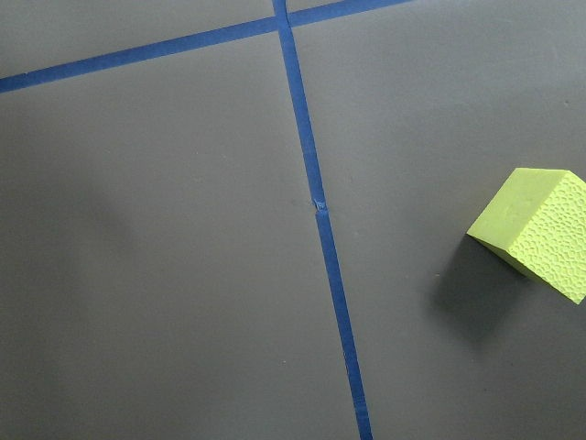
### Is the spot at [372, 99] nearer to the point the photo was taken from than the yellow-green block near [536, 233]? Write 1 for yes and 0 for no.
0

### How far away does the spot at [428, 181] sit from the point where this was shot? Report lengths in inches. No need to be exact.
Approximately 12 inches.

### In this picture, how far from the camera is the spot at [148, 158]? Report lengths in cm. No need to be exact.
About 31 centimetres from the camera.

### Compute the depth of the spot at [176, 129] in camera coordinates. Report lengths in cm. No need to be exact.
The spot at [176, 129] sits about 31 centimetres away.

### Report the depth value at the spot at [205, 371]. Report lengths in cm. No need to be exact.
33 centimetres, roughly.

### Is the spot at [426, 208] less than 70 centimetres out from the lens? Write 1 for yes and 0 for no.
1

